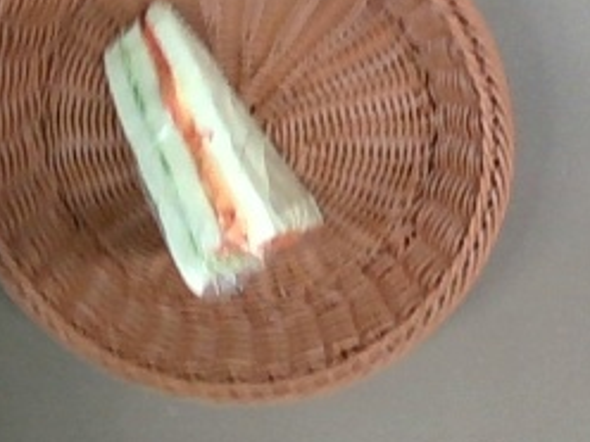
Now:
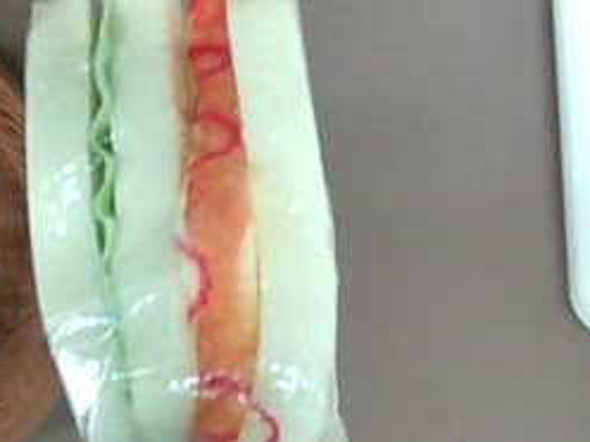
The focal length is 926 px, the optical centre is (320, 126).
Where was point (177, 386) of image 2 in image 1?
out of view
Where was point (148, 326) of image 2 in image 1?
out of view
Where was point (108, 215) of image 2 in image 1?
out of view
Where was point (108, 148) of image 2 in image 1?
out of view
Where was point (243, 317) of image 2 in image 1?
out of view
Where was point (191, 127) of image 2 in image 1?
out of view
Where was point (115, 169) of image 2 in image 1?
out of view
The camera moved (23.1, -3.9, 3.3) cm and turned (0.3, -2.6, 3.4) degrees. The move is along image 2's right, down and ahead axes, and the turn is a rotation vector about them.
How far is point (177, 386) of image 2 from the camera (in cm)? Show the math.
Same point in image 1: out of view, so can't triangulate
Depth ≈ 12.5 cm
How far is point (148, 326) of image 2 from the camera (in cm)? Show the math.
Same point in image 1: out of view, so can't triangulate
Depth ≈ 12.7 cm
